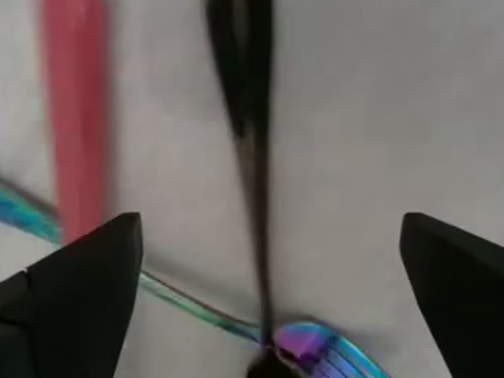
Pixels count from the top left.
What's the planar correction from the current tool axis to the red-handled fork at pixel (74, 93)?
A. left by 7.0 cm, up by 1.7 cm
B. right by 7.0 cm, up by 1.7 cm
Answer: A
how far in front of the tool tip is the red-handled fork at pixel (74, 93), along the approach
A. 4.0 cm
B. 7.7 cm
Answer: B
